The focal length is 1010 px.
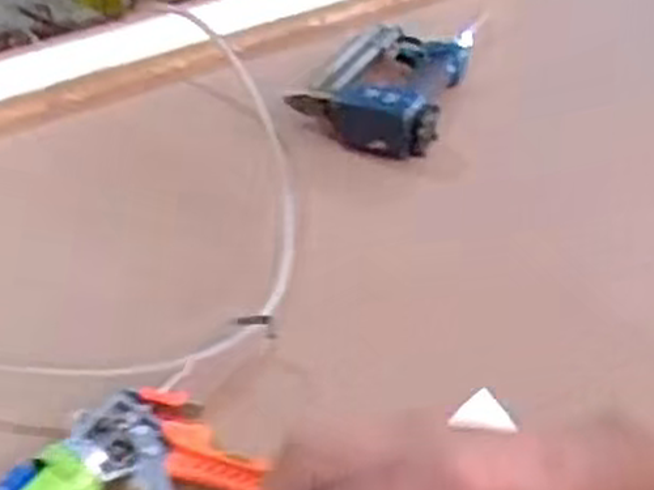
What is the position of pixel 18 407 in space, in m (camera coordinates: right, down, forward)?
(-0.244, 0.128, 0.809)

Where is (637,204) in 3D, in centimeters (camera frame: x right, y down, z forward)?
(34.0, -4.4, 110.3)

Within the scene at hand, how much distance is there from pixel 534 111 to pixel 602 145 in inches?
3.34

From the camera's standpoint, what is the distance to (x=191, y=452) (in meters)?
0.77

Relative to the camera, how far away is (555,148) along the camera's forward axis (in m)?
1.11

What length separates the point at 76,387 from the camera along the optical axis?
80.7 cm

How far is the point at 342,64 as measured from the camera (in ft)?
3.94

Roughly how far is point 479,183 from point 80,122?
1.506 ft

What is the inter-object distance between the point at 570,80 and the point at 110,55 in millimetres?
539

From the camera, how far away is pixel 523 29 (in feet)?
4.01

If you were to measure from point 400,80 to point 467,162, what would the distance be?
0.18 meters

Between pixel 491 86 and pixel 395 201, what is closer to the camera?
pixel 395 201

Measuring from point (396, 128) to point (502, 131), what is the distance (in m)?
0.12

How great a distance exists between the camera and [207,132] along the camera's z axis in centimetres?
120.7

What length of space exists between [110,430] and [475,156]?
0.50m

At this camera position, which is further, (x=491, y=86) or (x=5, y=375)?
(x=491, y=86)

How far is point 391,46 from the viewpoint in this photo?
1.19 meters

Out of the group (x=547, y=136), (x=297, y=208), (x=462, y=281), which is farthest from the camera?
(x=547, y=136)

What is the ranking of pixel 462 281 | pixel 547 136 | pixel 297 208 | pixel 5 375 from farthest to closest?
1. pixel 547 136
2. pixel 462 281
3. pixel 297 208
4. pixel 5 375

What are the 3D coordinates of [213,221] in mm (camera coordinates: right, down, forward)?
(-132, -28, 1183)

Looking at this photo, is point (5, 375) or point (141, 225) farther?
point (141, 225)

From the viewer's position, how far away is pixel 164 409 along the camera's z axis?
31.17 inches

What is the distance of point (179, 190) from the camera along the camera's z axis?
1185mm
